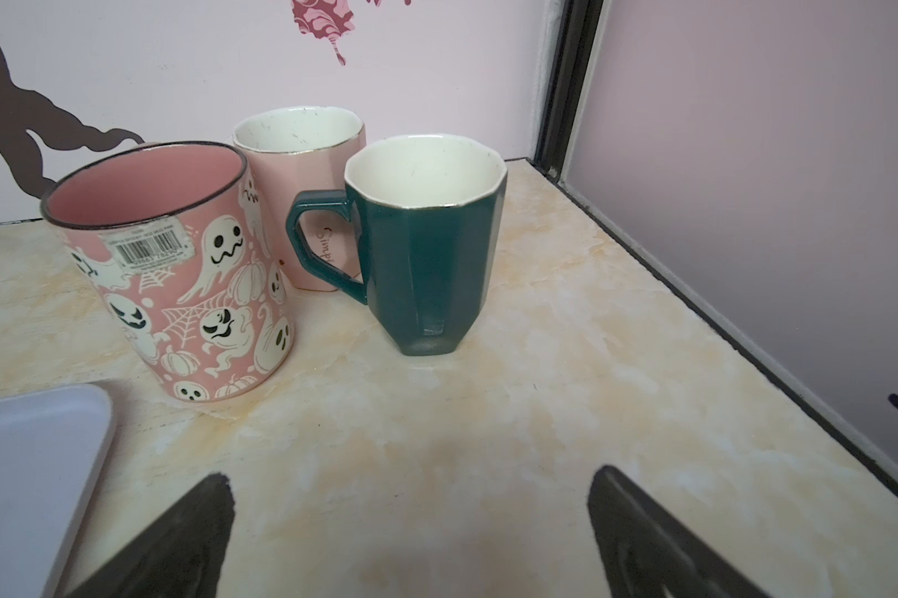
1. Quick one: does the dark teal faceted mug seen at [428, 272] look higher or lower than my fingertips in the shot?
higher
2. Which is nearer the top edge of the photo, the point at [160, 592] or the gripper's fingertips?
the gripper's fingertips
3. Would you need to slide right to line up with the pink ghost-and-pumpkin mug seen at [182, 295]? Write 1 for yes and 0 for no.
0
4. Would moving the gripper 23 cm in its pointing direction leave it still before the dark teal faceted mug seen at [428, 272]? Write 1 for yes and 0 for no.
0
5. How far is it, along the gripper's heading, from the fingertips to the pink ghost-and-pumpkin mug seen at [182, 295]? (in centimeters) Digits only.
9.2
